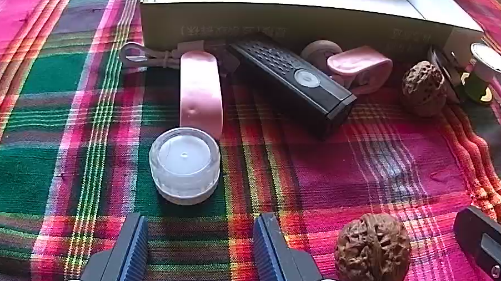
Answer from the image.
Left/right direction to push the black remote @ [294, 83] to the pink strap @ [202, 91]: left.
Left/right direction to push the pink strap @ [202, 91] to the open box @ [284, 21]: right.
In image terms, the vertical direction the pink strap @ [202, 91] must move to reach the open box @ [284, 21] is up.
